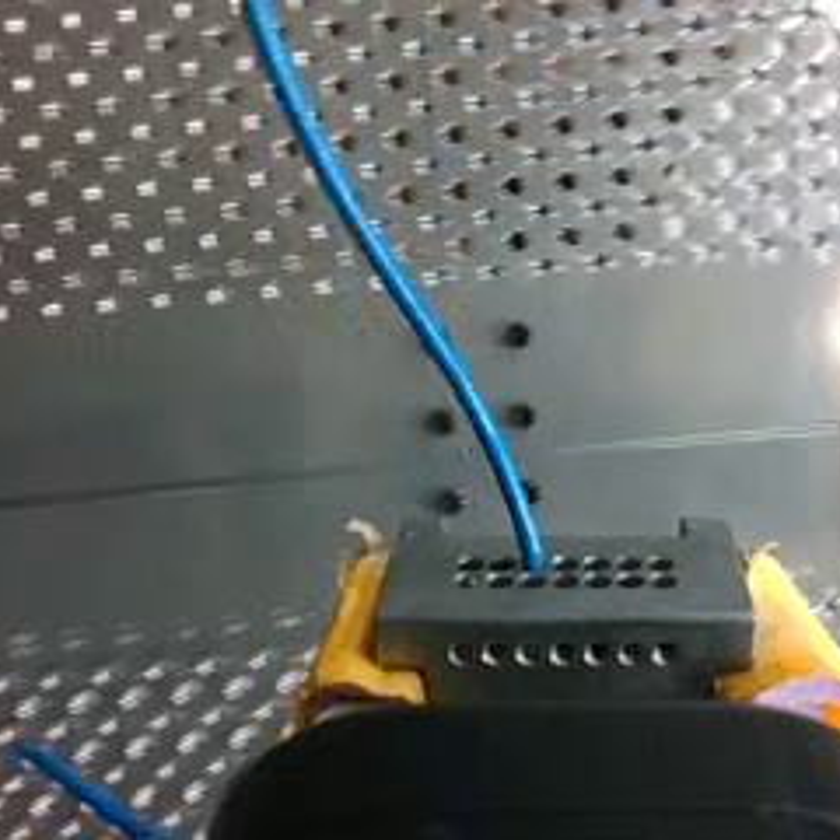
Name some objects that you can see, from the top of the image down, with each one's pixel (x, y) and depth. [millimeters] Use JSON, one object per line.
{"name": "black bolt", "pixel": [516, 334], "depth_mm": 392}
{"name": "black bolt", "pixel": [449, 502], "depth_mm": 401}

